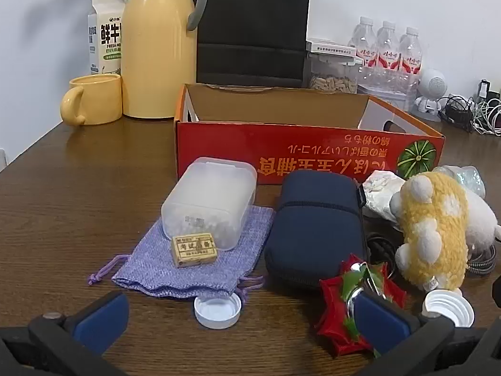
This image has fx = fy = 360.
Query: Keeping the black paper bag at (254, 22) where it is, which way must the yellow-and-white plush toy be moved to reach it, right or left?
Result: left
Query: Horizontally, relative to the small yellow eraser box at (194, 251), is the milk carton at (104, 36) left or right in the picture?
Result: left
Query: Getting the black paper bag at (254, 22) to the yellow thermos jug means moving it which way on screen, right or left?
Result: left
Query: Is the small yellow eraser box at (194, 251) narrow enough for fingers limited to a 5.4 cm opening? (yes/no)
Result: Yes.
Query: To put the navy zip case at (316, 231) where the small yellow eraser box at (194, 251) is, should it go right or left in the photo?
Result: left
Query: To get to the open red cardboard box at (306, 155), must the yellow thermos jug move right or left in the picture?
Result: right
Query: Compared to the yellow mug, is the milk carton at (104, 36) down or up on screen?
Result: up
